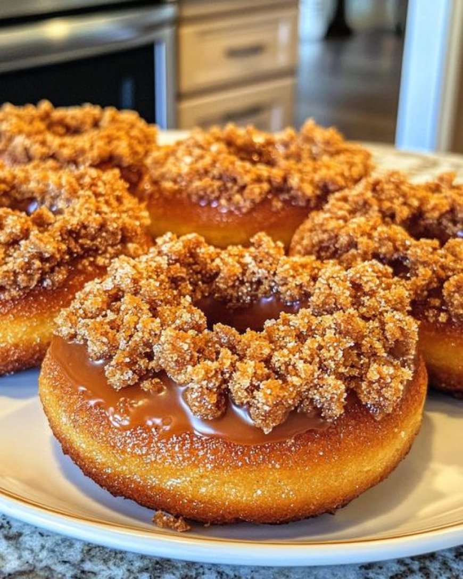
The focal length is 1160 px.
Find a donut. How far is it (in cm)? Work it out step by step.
Location: (236, 381)
Opposite edges: (39, 378), (424, 381)
Span in the image = √((424 - 39)² + (381 - 378)²) = 385 px
True span ≈ 9.0 cm
Depth = focal length × true span / span in the image = 1160 × 9.0 / 385 = 27.1 cm
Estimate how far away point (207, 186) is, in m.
0.384
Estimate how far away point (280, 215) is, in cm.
38.6
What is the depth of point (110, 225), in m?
0.337
